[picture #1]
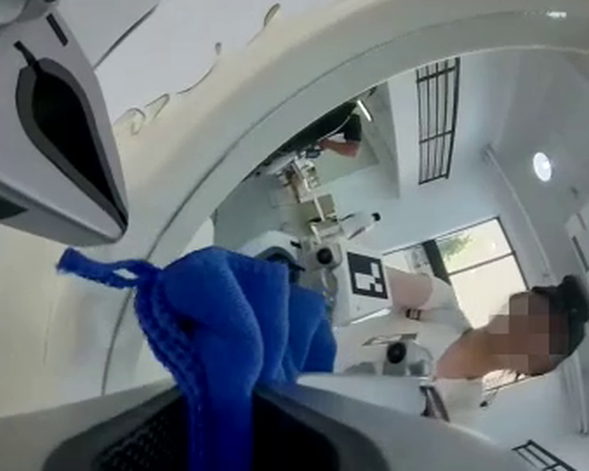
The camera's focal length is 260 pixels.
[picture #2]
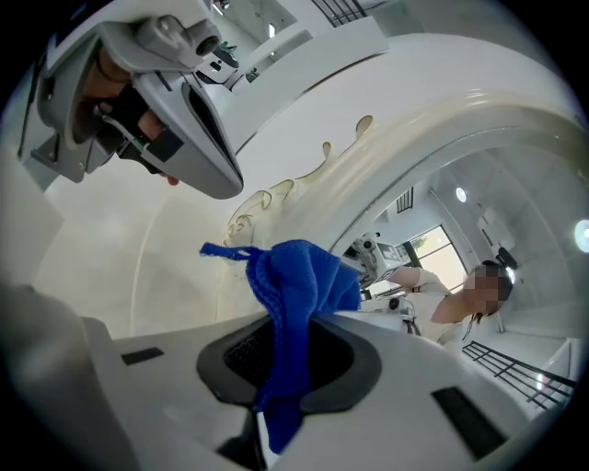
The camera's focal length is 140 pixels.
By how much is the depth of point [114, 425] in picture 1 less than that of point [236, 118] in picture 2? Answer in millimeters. 637 mm.
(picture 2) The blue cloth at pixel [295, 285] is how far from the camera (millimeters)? 87 mm.
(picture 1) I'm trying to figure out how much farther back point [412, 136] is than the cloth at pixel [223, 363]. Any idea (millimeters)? 4934 mm.
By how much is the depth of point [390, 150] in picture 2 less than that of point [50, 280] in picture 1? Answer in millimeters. 108 mm.
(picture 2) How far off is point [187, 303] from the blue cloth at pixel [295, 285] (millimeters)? 223 mm.
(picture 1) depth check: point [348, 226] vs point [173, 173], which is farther Point [348, 226].
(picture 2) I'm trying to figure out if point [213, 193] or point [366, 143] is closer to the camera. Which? Point [213, 193].
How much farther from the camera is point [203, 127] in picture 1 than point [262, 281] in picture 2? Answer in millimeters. 78 mm.
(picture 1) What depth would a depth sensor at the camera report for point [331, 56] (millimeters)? 164 mm.
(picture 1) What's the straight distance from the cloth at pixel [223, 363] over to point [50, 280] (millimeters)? 272 mm.
